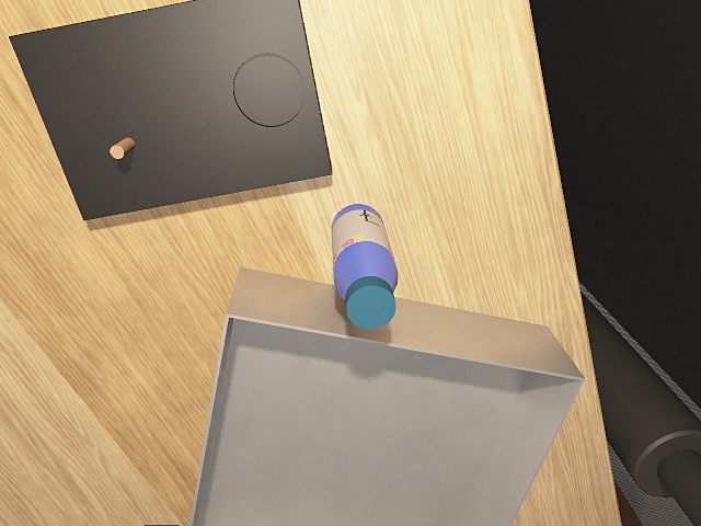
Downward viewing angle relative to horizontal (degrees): 65°
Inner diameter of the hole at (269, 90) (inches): 2 inches
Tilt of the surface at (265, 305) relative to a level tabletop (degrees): 90°
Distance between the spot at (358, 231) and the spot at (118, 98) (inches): 7 inches
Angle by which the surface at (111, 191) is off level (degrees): 0°
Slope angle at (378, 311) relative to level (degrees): 0°
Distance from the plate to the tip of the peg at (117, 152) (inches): 1 inch
